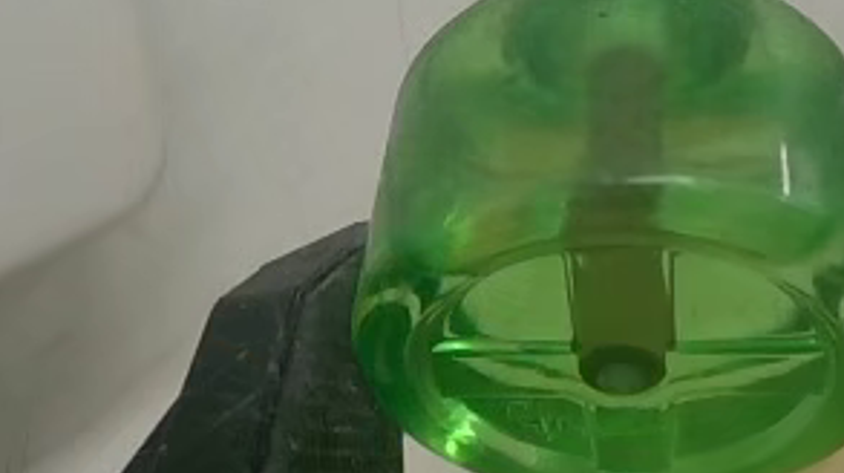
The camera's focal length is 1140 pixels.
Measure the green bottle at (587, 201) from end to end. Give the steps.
Physical size ≈ 4.8 cm
Edges: (430, 44), (833, 448)
Apparent size = √((833 − 430)² + (448 − 44)²) = 571 px
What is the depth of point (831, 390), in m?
0.091
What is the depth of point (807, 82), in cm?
9.1
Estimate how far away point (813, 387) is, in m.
0.091
